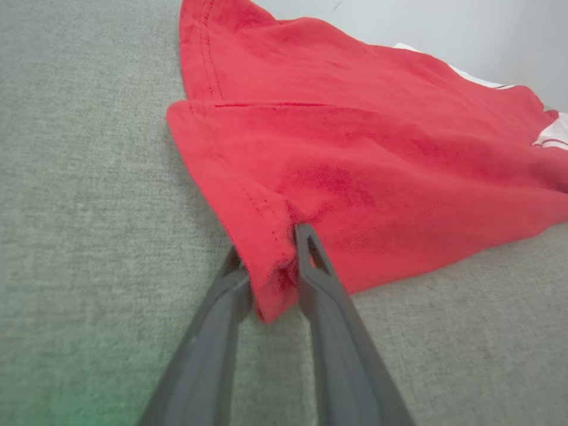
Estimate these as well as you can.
From the lens, pixel [439, 219] is about 5 inches away.
From where the picture was taken, pixel [344, 239] is about 5 inches away.
Between pixel [351, 147] and pixel [47, 139], the lens is nearest to pixel [47, 139].
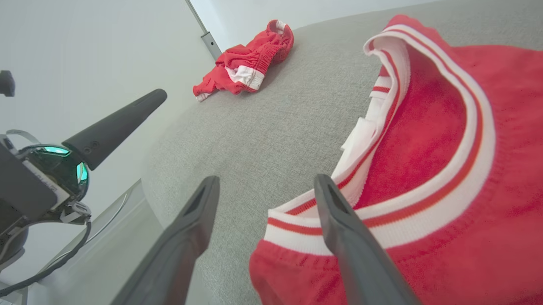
From the lens, pixel [477, 81] is about 5 inches away.
From where the picture was taken, pixel [386, 142] is about 6 inches away.
Between pixel [524, 230] and pixel [207, 144], the lens is nearest to pixel [524, 230].
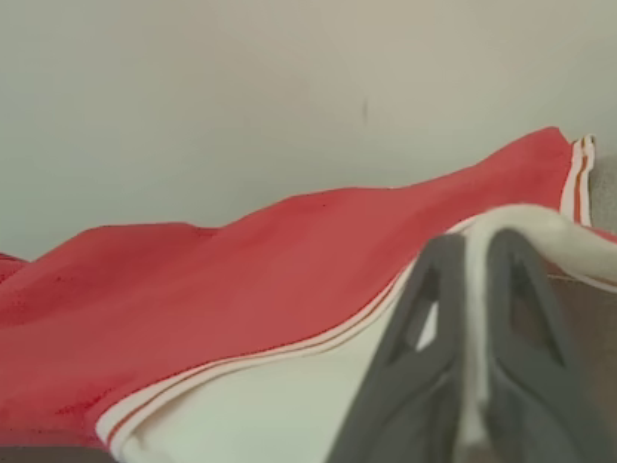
From the lens, pixel [152, 123] is about 24 inches away.
From where the picture was taken, pixel [25, 209] is about 28 inches away.
Between pixel [14, 457] and pixel [312, 149], the lens is nearest to pixel [14, 457].
